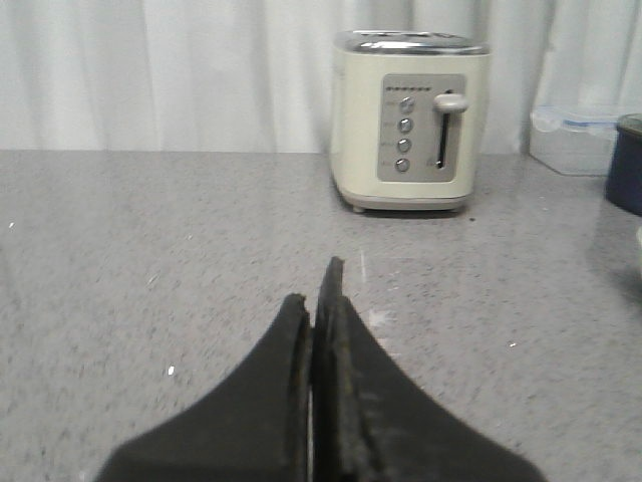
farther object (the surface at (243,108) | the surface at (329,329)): The surface at (243,108)
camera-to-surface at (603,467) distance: 24.2 cm
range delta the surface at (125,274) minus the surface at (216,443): 35.0 cm
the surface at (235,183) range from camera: 62.5 cm
